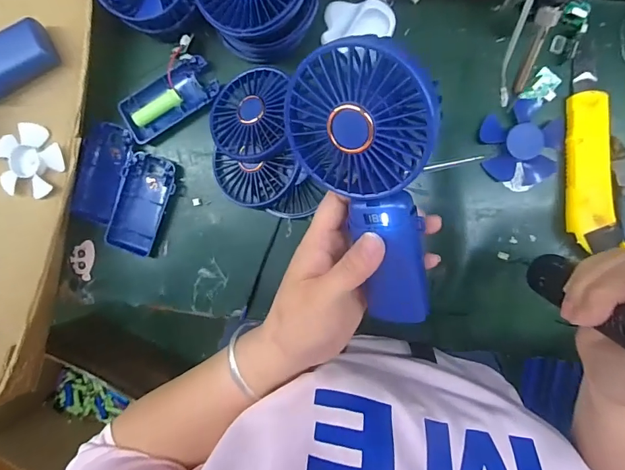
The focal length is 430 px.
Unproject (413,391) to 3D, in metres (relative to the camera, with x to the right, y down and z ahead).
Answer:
(0.077, 0.120, 0.328)

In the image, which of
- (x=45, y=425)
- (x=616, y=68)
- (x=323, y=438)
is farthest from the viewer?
(x=45, y=425)

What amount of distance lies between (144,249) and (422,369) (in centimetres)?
28.4

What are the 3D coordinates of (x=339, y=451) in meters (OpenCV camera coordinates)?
(0.016, 0.134, 0.263)

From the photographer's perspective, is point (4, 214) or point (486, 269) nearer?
point (486, 269)

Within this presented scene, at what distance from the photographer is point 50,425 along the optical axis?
45.60 inches

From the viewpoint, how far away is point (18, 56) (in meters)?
0.391

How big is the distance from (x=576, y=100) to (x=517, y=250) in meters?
0.133

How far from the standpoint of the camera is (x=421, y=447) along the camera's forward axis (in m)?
0.276

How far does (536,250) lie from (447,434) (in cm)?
18.6

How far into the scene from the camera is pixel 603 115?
348 mm

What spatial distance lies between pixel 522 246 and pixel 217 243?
0.922 ft

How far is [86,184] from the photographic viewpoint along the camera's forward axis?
0.413 metres

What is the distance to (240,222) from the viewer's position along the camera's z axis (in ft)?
1.341

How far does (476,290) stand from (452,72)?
0.640ft

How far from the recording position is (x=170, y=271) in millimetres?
420

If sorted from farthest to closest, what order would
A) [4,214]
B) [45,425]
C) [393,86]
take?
[45,425]
[4,214]
[393,86]

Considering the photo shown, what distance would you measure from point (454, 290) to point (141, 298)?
0.303m

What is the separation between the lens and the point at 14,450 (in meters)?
1.091

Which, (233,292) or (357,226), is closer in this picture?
(357,226)

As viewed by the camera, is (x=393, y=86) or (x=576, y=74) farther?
(x=576, y=74)

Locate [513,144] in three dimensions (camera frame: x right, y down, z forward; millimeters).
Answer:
(171, -76, 361)

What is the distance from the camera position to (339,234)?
0.295 meters
